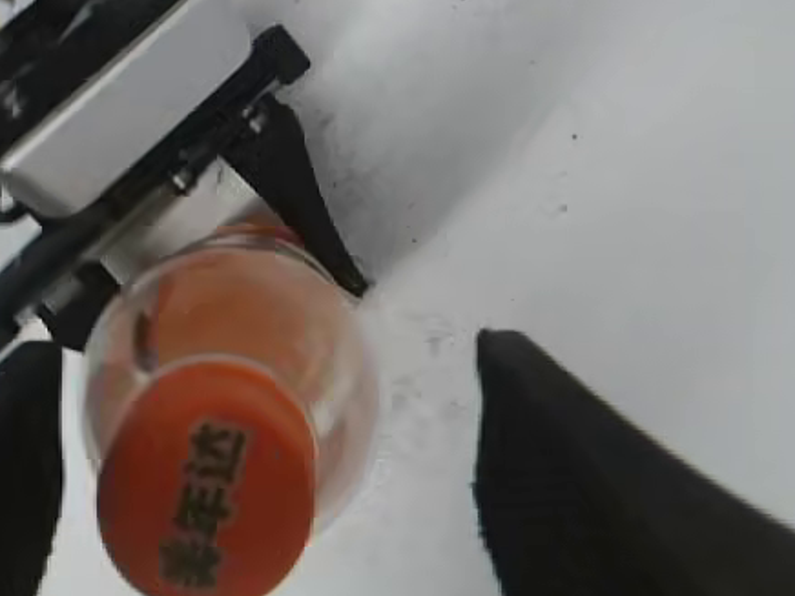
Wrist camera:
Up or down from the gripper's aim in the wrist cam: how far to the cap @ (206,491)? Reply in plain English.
Approximately 0.4 centimeters down.
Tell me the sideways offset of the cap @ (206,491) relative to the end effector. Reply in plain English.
About 0.8 centimeters left, I think.
